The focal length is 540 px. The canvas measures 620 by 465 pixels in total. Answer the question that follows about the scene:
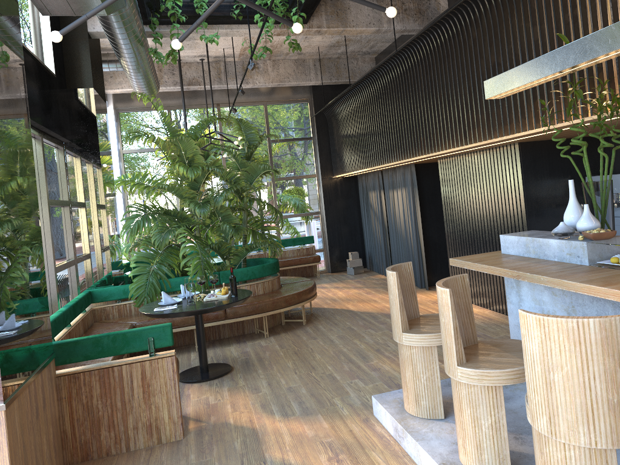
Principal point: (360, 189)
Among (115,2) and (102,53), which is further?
(102,53)

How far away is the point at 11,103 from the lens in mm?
3364

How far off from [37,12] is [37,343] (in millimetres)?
4002

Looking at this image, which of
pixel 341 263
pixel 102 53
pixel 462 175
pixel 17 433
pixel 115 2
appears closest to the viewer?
pixel 17 433

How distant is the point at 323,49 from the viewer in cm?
1025

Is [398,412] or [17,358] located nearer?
[17,358]

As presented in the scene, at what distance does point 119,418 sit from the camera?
12.5 feet

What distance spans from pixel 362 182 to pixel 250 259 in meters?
3.85

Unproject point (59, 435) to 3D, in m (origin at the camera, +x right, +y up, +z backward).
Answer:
(-2.05, -1.67, -3.67)

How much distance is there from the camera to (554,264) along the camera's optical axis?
3572mm

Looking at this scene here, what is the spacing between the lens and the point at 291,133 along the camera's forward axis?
11582mm

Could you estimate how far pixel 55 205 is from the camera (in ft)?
18.9

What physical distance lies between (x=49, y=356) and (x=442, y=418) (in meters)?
2.66

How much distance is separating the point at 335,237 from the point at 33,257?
324 inches

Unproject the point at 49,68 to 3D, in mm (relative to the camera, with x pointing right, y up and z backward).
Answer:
(-3404, 1327, -5874)

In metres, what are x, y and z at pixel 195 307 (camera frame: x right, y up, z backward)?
(-1.56, -1.11, -5.06)

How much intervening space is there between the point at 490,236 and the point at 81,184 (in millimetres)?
5022

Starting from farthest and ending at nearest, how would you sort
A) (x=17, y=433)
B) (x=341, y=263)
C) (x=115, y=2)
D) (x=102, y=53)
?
1. (x=341, y=263)
2. (x=102, y=53)
3. (x=115, y=2)
4. (x=17, y=433)

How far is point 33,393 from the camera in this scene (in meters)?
3.22

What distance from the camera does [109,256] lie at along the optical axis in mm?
6562

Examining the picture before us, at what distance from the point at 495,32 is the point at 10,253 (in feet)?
14.4

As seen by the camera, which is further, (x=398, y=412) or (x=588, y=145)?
(x=588, y=145)

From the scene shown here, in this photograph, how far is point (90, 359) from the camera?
381cm
